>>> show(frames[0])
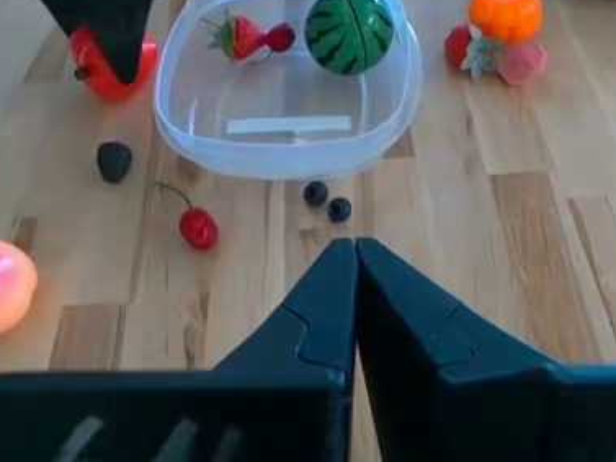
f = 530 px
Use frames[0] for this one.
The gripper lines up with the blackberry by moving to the left.
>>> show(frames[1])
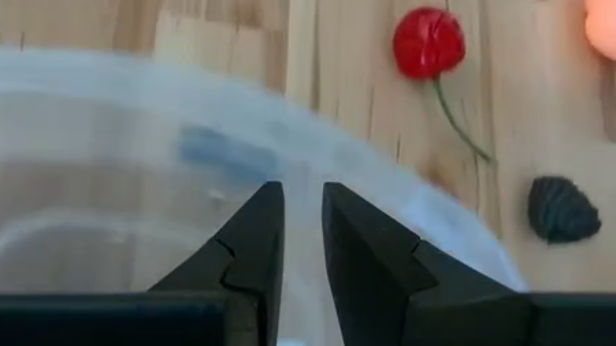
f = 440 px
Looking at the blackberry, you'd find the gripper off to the left in this shot.
